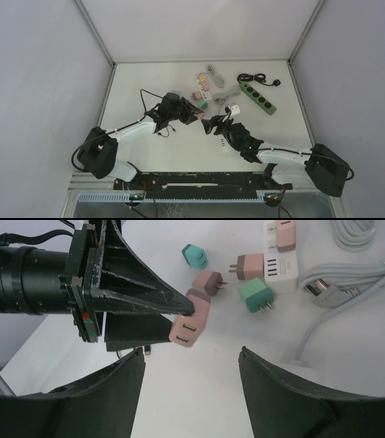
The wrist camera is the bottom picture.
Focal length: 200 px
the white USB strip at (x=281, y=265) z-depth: 12.0 inches
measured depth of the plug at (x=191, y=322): 6.9 inches
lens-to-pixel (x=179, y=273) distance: 17.2 inches
